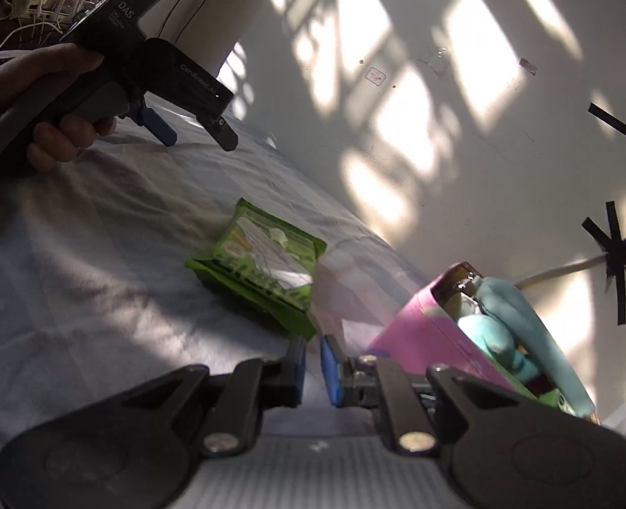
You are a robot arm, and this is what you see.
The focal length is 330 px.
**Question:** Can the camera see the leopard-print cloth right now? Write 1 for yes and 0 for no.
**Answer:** 0

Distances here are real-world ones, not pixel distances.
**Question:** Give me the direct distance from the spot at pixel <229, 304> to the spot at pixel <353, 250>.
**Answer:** It's about 9.1 inches.

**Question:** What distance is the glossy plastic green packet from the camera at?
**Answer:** Estimated at 8.3 inches.

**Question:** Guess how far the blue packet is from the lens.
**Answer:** I don't see the blue packet anywhere in the frame.

